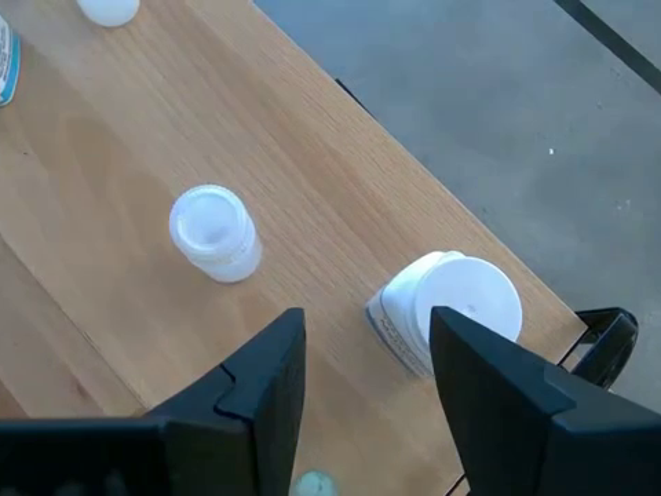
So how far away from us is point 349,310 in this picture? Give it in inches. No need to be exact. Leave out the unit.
9
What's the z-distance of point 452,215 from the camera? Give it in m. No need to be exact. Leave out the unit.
0.25
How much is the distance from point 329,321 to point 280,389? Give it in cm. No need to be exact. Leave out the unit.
16
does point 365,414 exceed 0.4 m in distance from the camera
no
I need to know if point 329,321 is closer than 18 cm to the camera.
no
